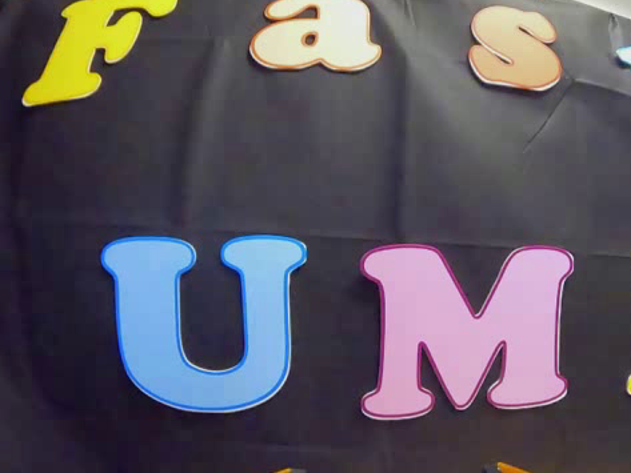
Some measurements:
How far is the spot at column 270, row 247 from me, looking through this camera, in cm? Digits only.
64.0
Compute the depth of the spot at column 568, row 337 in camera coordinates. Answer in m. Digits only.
0.613
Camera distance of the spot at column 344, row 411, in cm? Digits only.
62.0
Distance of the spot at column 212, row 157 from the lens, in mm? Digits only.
662
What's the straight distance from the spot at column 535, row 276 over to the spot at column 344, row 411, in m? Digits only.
0.398
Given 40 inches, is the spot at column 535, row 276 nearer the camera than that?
yes
